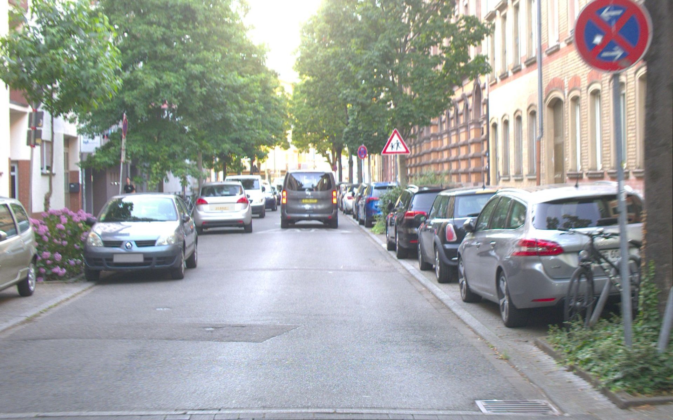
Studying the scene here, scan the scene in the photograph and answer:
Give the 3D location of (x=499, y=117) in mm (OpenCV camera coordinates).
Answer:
(5971, -3160, 43371)

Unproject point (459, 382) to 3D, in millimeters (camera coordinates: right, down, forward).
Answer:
(1004, 1402, 9606)

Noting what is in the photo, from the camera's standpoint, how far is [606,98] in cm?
2798

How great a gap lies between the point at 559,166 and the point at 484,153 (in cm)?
1403

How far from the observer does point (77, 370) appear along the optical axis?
10441 millimetres

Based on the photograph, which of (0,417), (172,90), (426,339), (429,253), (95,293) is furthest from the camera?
(172,90)

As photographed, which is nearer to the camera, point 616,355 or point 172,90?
point 616,355

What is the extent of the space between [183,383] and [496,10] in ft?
117

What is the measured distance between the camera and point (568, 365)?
33.3ft

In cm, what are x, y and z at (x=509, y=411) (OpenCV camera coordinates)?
(124, 146, 854)

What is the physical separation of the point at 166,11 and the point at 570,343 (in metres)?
27.7

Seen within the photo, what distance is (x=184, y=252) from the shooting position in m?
19.4

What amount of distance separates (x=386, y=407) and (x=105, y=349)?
412 cm

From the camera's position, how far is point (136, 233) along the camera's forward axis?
19.4 m

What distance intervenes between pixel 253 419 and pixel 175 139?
29.1 m

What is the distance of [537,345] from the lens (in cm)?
1146

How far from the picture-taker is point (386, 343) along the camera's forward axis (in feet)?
38.9

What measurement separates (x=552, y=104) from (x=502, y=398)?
25.5m

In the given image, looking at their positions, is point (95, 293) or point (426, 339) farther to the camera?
point (95, 293)

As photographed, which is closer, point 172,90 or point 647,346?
point 647,346

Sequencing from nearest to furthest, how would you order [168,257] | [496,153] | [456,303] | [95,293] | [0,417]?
[0,417]
[456,303]
[95,293]
[168,257]
[496,153]

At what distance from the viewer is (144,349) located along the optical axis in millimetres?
11661

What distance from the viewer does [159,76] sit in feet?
114
